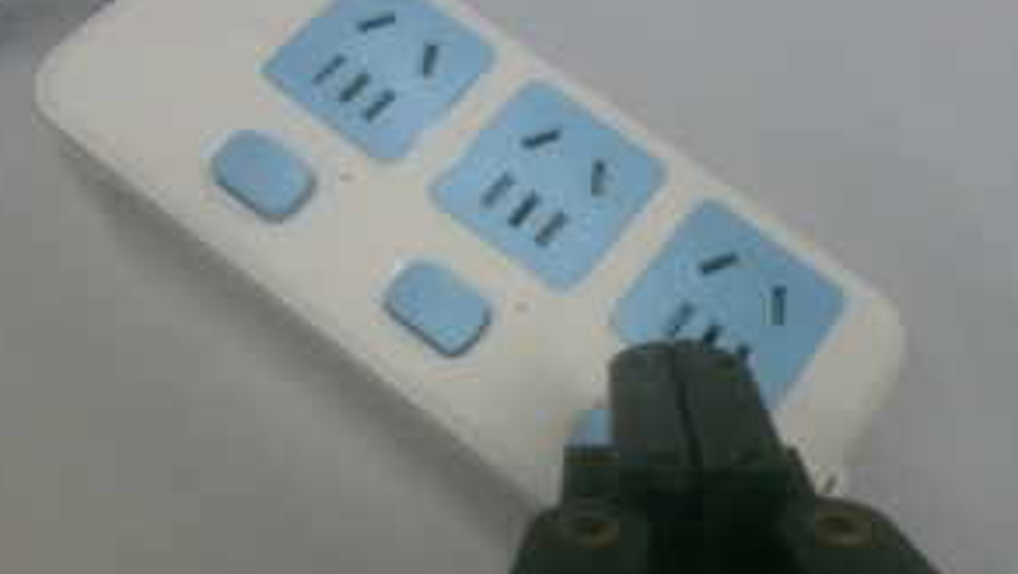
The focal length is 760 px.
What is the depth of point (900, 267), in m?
0.180
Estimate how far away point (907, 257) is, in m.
0.181
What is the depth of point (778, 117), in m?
0.188
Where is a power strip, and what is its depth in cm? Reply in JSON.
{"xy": [488, 236], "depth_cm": 14.1}
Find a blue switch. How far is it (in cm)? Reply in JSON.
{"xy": [432, 302], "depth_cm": 13.5}
